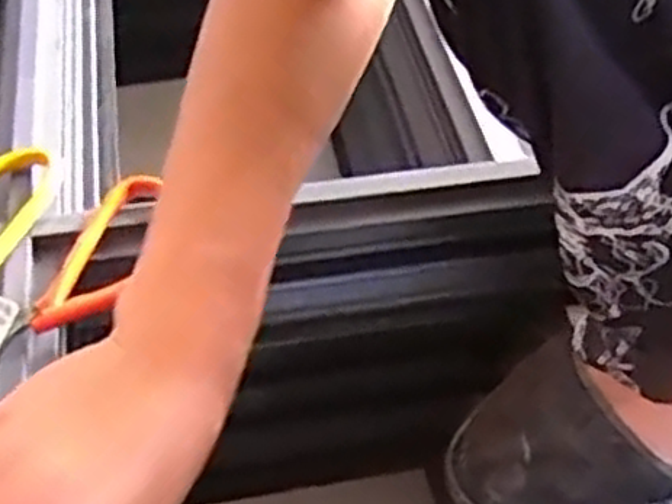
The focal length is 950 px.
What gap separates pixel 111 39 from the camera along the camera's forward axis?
70.9 cm

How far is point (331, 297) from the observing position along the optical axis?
0.53 m

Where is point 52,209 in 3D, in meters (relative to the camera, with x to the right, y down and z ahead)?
(-0.147, -0.022, 0.487)

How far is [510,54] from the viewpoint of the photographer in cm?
21.8

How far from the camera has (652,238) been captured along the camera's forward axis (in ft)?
0.83

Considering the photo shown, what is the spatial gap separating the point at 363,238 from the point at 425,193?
4.1 cm

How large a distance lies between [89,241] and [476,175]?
20.6 centimetres

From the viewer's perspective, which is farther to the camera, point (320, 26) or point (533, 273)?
point (533, 273)

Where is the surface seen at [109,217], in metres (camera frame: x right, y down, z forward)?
(-0.115, -0.018, 0.479)

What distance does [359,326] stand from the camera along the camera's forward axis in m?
0.54

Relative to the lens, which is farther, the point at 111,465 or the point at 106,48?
the point at 106,48

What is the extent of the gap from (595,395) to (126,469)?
0.23 meters

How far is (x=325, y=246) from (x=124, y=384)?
0.18 meters

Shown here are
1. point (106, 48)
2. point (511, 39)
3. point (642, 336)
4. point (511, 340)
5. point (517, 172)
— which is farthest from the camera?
point (106, 48)

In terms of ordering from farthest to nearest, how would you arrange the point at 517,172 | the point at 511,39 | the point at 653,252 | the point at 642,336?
the point at 517,172 → the point at 642,336 → the point at 653,252 → the point at 511,39

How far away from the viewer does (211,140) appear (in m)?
0.38

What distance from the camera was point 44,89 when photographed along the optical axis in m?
0.57

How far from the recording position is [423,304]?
54.3 centimetres

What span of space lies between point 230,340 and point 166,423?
0.04 metres

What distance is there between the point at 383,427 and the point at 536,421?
27.2 cm

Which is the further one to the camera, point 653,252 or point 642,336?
point 642,336

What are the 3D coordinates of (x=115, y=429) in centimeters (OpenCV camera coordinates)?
(-8.2, 6.5, 34.6)

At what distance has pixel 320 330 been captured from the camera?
53.8cm
